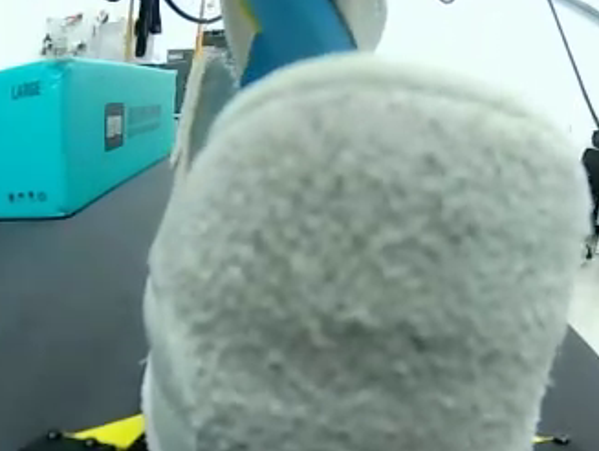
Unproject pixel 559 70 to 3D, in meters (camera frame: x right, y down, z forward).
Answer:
(2.413, -1.577, 2.839)

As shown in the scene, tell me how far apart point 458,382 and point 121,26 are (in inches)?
136.60

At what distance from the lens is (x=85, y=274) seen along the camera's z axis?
22.8 cm

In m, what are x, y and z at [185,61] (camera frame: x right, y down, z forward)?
(-0.826, -1.237, 2.597)

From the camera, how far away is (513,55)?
2.830 meters

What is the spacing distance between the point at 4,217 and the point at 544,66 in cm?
389.7

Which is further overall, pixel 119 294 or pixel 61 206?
pixel 61 206

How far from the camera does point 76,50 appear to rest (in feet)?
9.105

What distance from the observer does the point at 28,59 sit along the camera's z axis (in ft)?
8.948

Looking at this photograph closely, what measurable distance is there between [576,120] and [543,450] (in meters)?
4.095

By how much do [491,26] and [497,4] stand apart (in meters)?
0.240

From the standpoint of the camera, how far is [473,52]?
2.843 meters

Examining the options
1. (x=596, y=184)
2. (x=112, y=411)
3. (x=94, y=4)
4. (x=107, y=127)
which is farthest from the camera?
(x=94, y=4)

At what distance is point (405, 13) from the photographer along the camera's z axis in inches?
108.29

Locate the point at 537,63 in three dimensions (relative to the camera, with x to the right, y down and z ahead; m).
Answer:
(2.140, -1.582, 2.834)

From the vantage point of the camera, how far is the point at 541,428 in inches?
4.95

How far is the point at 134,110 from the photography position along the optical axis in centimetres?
48.3

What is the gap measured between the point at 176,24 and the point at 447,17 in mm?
2169

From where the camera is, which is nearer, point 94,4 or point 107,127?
point 107,127

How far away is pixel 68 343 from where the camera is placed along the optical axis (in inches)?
6.23

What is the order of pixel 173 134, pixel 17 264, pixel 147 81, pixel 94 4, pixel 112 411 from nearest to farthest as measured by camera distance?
pixel 112 411, pixel 17 264, pixel 147 81, pixel 173 134, pixel 94 4

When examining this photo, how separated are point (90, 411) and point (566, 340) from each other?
267 mm

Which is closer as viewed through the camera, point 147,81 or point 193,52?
point 147,81
